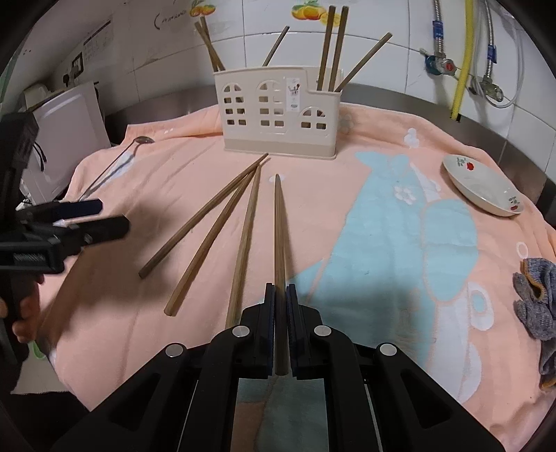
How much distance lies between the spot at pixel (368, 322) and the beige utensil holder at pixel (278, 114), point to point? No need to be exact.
I get 0.28 m.
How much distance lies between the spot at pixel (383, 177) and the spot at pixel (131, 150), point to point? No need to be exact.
I get 0.50 m.
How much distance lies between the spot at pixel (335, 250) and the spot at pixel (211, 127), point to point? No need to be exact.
I get 0.37 m.
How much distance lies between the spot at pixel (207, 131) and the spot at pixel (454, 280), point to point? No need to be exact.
I get 0.48 m.
